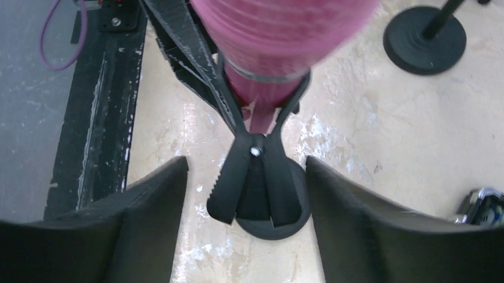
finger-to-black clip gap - 25 millimeters.
